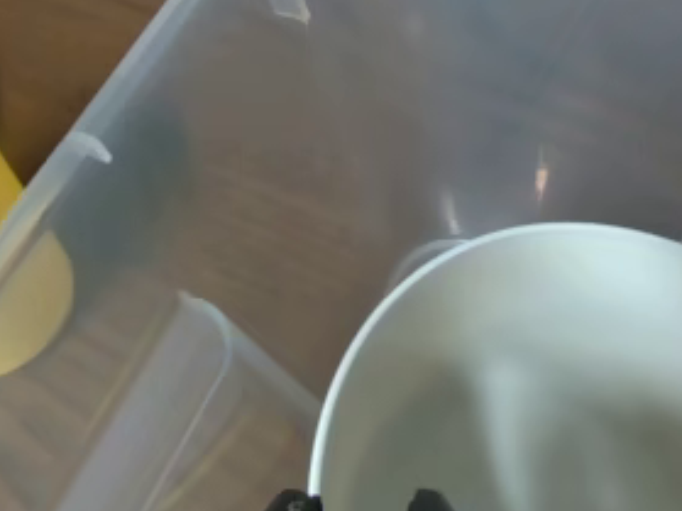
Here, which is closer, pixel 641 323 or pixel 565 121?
pixel 641 323

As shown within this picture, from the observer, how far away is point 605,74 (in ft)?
0.556

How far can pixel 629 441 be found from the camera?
6.44 inches

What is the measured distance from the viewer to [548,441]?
0.545ft

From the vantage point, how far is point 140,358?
0.474 feet

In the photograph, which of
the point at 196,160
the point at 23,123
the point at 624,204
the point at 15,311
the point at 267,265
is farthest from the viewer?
the point at 23,123

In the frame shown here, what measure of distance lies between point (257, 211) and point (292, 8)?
4.1 cm

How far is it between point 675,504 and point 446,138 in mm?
106

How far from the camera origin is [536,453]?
0.166 m

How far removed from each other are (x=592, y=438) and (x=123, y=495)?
9.5 cm

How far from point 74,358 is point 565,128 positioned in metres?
0.123

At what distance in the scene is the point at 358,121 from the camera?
0.188 meters

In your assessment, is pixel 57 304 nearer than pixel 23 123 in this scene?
Yes

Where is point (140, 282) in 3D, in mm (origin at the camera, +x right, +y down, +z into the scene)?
(-35, 5, 141)

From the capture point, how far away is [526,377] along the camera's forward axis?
0.542 feet

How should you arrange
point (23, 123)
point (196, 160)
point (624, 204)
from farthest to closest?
1. point (23, 123)
2. point (624, 204)
3. point (196, 160)

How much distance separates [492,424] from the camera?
0.166m

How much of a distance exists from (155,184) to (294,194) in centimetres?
4.2

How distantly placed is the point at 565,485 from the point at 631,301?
0.041 metres

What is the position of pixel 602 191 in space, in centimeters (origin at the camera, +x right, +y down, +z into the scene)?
(6.7, -1.6, 20.2)

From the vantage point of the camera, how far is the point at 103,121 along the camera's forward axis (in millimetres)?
128

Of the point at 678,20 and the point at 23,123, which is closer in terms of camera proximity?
the point at 678,20

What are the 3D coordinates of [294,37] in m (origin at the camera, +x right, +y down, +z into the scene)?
(-0.009, -0.043, 0.159)
